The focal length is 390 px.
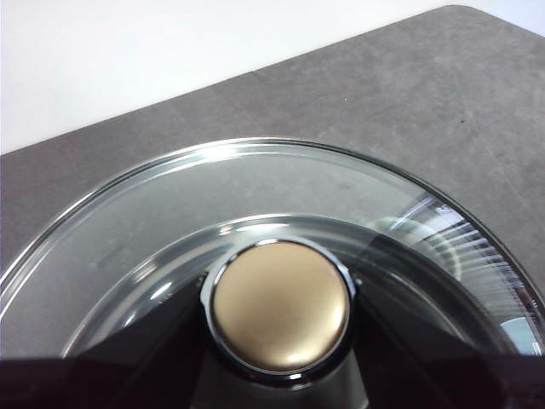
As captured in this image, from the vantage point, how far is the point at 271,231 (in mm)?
189

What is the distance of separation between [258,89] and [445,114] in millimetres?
285

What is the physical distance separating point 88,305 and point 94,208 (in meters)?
0.05

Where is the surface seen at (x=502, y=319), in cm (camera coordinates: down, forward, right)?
(4.5, 15.3, 8.8)

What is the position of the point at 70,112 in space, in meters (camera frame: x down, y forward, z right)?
(-0.124, 0.524, -0.281)

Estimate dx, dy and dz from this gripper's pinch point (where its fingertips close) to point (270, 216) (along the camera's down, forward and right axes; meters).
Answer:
(-0.021, 0.057, -0.004)

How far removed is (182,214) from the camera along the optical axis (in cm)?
18.9

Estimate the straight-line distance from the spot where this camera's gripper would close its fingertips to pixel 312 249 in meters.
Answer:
0.03

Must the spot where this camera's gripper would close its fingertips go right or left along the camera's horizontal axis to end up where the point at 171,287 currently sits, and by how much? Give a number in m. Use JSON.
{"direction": "left", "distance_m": 0.047}

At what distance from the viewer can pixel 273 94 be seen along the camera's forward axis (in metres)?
0.60

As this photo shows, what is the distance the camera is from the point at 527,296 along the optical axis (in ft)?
0.52

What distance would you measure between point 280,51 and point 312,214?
0.54 metres

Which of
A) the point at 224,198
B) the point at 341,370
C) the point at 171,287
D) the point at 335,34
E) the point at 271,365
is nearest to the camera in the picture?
the point at 271,365

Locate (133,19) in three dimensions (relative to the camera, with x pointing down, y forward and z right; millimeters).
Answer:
(-236, 494, -185)

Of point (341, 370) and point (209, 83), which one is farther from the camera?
point (209, 83)

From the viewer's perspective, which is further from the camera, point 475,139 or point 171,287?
point 475,139

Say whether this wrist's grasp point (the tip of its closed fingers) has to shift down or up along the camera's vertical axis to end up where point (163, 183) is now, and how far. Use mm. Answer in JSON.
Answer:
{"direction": "up", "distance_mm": 38}

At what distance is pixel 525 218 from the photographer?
44.4 cm

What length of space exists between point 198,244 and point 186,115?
41.6cm

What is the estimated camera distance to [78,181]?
1.533 feet

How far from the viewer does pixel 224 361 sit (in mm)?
95

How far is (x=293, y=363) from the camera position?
92mm

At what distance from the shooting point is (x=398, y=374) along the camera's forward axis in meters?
0.09

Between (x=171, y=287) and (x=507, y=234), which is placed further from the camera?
(x=507, y=234)

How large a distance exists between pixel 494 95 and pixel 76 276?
64.8cm

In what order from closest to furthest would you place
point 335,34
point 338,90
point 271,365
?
point 271,365, point 338,90, point 335,34

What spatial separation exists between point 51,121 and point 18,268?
426mm
